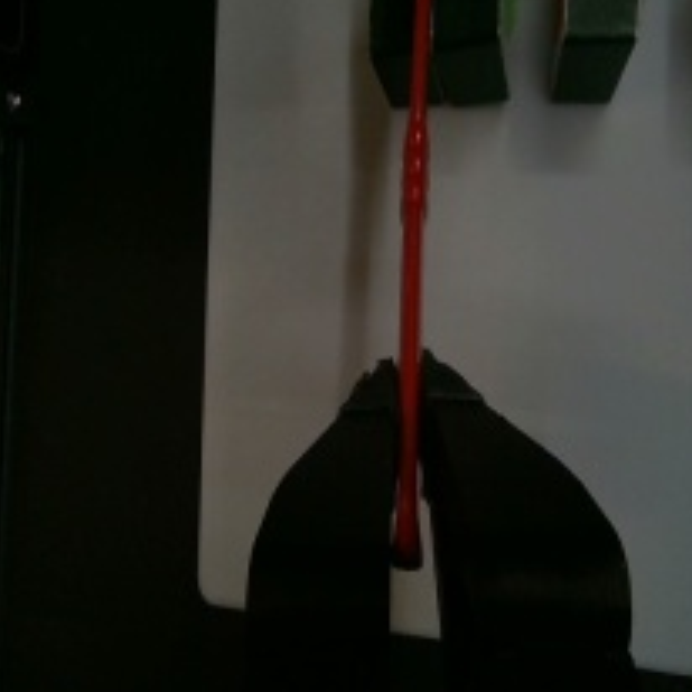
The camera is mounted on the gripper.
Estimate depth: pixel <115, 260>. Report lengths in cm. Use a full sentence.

The depth of pixel <115, 260> is 25.8 cm.

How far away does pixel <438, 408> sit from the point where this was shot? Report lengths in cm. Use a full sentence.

The camera sees pixel <438, 408> at a depth of 11.0 cm.

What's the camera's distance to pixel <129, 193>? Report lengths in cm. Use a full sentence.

From the lens, pixel <129, 193> is about 25.8 cm away.

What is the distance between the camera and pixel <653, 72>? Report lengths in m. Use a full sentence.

From the lens, pixel <653, 72> is about 0.197 m away.

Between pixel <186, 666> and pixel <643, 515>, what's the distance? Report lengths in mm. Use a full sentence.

The segment joining pixel <186, 666> and pixel <643, 515> has a length of 196 mm.

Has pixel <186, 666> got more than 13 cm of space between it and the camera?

Yes

